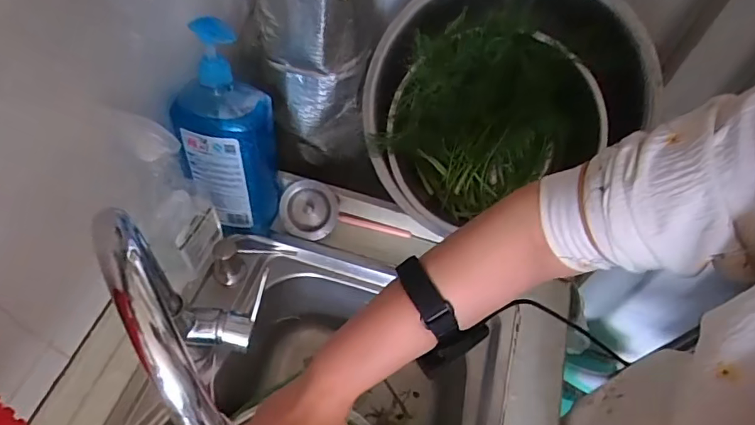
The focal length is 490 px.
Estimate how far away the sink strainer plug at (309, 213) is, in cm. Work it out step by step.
Endpoints: (308, 179), (308, 240)
Physical size: about 8.7 cm
Size in the image = 240 - 179 = 61 px
Distance = focal length * physical size / size in the image = 490 * 8.7 / 61 = 69.9 cm
